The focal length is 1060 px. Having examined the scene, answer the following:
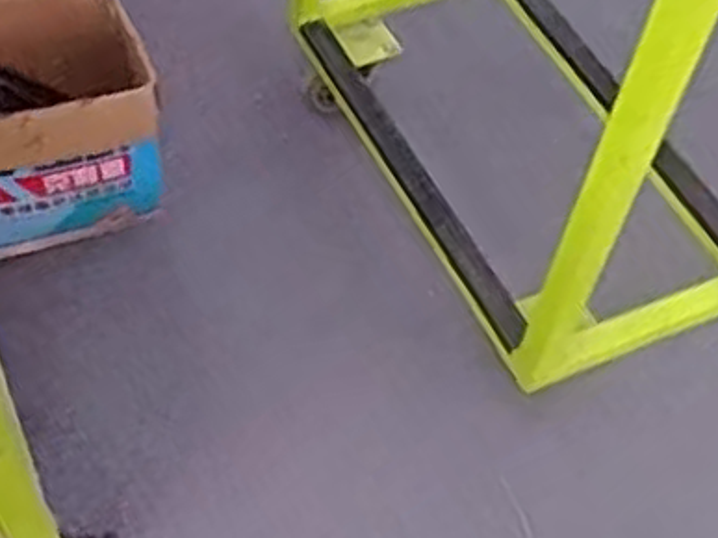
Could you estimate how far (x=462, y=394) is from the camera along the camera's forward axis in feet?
5.39

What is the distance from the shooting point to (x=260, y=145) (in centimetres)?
215.9

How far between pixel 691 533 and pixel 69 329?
1012mm

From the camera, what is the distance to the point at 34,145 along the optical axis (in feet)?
5.07

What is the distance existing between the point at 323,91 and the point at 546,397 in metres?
0.73

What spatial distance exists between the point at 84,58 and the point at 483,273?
739 millimetres

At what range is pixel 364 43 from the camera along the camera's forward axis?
1900 mm

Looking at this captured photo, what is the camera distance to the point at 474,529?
5.095ft

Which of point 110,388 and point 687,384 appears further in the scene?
point 110,388

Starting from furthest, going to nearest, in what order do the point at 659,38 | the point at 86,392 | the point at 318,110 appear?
1. the point at 318,110
2. the point at 86,392
3. the point at 659,38

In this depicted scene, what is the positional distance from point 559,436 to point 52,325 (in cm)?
83.7

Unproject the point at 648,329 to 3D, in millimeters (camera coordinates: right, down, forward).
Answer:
(403, 86, 1518)

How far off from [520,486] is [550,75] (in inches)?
34.46

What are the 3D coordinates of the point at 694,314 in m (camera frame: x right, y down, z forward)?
(0.464, 0.065, 1.513)

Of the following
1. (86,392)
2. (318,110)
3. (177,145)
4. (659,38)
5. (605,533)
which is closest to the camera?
(659,38)

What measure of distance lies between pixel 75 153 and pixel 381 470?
2.216 feet

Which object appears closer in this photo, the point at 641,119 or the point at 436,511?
the point at 641,119

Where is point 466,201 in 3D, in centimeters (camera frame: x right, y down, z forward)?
(21.7, -13.6, 218.9)

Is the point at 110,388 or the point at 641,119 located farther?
the point at 110,388

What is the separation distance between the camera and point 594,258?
1269 millimetres

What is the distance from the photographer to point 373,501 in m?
1.60

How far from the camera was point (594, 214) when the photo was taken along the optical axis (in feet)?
3.99

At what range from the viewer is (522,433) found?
1581 mm
